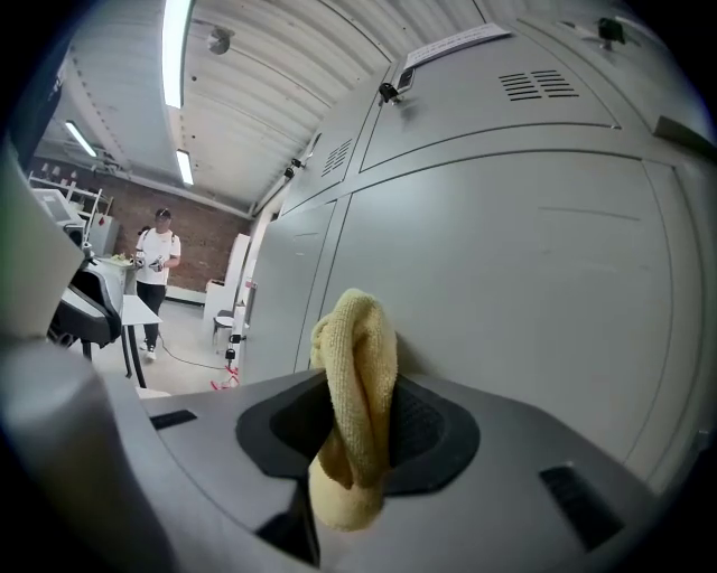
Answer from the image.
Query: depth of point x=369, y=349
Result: 3in
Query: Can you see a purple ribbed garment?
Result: no
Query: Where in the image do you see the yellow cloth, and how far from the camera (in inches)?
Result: x=356, y=382, 3in
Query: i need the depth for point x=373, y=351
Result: 3in
